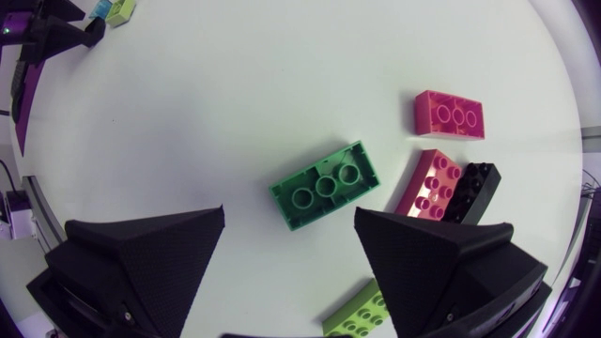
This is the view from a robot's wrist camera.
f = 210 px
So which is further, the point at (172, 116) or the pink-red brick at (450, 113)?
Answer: point at (172, 116)
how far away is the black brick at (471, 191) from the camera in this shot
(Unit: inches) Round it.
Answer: 5
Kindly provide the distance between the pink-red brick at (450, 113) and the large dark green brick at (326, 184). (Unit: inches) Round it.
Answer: 4
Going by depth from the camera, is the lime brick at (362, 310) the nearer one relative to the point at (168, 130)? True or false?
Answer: true
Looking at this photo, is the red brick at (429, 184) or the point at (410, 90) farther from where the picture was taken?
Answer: point at (410, 90)
